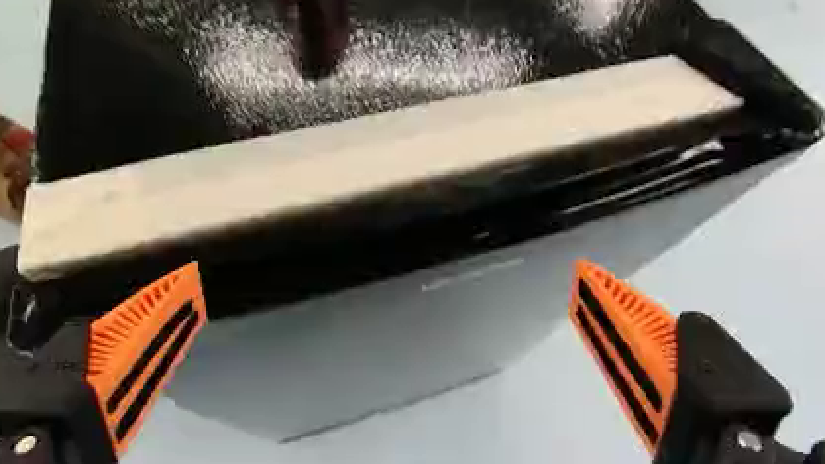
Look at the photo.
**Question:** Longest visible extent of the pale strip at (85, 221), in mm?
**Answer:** 428mm end to end.

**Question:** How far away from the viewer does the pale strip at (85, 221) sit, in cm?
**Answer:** Depth: 24.1cm.

